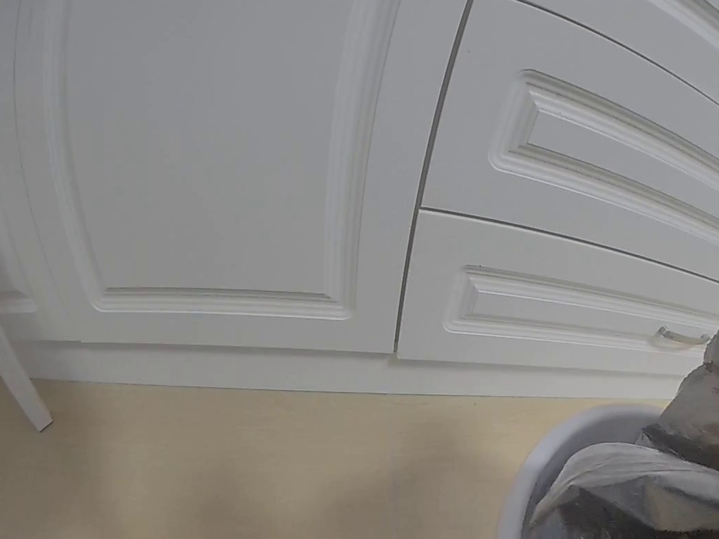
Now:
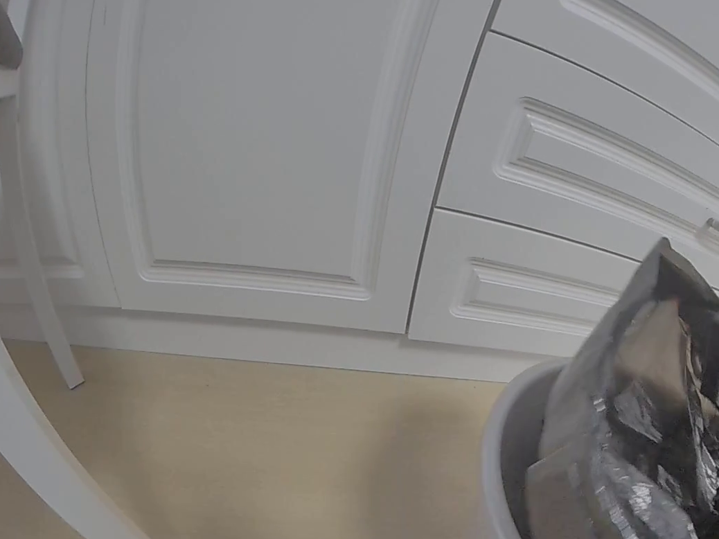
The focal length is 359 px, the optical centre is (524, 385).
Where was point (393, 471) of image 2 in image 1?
[388, 511]
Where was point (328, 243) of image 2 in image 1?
[296, 257]
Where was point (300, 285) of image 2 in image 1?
[269, 306]
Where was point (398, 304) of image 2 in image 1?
[383, 322]
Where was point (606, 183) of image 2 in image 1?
[624, 174]
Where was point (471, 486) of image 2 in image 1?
[475, 522]
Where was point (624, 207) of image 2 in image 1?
[644, 202]
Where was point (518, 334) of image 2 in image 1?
[522, 347]
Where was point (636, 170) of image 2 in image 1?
[659, 159]
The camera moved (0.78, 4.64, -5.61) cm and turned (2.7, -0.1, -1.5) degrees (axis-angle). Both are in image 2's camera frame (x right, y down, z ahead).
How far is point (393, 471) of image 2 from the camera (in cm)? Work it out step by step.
Same point in image 1: (388, 511)
Lens distortion: too large to triangulate
Estimated depth ≈ 41.4 cm
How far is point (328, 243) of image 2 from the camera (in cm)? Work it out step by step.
Same point in image 1: (296, 257)
Lens distortion: too large to triangulate
Estimated depth ≈ 35.0 cm
